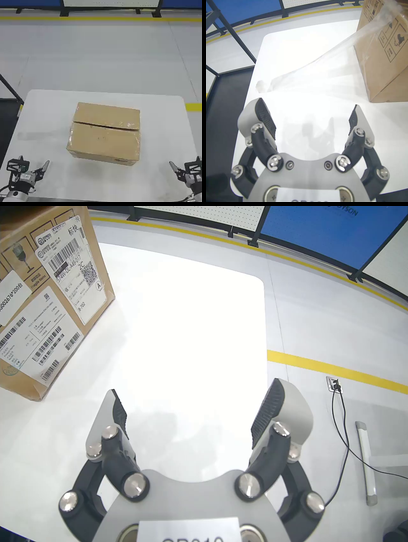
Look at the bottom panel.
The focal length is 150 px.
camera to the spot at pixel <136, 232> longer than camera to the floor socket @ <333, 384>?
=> Yes
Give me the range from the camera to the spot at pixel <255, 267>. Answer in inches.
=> Approximately 62.3 in
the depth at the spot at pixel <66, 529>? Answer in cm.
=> Approximately 15.4 cm
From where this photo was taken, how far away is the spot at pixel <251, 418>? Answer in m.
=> Approximately 0.237 m
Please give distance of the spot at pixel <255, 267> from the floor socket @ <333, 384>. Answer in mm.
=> Approximately 1362 mm
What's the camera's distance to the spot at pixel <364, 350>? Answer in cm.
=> Approximately 128.4 cm
